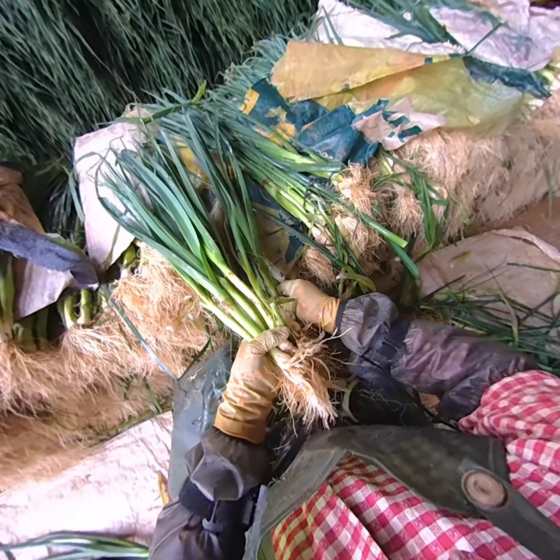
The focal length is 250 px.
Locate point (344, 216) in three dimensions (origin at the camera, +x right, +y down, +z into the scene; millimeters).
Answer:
(142, -140, 557)

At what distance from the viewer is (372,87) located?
0.593 meters

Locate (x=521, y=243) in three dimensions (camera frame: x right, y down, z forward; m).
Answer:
(0.963, -0.145, 1.010)

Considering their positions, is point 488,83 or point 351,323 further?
point 488,83

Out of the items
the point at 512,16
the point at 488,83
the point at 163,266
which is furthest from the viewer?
the point at 512,16

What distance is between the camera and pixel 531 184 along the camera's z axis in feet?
3.196

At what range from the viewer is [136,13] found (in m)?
0.944

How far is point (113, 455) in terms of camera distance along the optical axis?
2.335 feet

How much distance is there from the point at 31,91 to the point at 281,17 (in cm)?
106.4

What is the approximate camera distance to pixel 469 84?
1.716 ft

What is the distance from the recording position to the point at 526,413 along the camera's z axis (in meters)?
0.227

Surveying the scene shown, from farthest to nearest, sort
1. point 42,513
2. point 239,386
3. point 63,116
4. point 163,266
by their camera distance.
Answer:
point 63,116 > point 42,513 > point 163,266 > point 239,386

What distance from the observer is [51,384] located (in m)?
0.453

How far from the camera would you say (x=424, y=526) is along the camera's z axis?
16.7 cm

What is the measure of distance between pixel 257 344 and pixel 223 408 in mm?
88

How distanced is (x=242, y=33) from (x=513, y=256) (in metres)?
1.454

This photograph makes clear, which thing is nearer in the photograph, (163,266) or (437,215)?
(163,266)

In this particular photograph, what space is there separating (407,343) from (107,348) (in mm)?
510

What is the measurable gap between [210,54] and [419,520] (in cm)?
158.1

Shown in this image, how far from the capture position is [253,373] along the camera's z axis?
0.318m

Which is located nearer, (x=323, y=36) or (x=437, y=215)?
(x=437, y=215)

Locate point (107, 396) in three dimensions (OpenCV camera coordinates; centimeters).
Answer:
(-39.4, 26.6, 57.8)

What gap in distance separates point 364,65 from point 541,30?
24.84 inches
